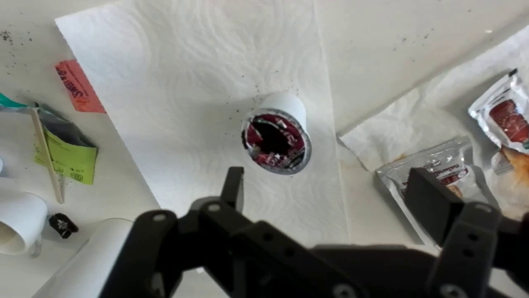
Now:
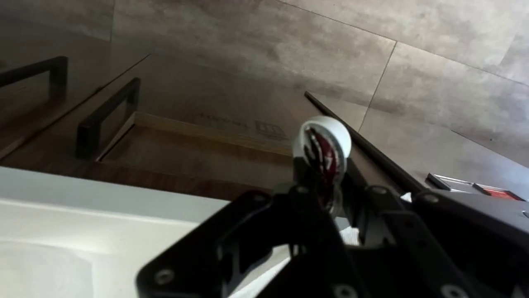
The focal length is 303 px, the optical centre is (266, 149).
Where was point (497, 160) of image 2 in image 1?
out of view
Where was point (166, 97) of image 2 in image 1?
out of view
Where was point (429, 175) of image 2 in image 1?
out of view
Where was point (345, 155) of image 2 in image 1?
moved
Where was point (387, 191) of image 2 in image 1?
on the gripper
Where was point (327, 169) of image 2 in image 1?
moved
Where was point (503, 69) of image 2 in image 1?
out of view
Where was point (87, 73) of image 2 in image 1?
out of view
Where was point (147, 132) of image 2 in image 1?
out of view
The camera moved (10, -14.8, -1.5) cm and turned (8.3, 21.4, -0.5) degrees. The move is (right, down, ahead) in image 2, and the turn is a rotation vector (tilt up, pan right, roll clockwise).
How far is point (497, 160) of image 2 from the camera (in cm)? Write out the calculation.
Match in image 1: out of view, so can't triangulate
Estimated depth ≈ 79.0 cm
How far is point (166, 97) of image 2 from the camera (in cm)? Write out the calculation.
Match in image 1: out of view, so can't triangulate
Estimated depth ≈ 52.6 cm
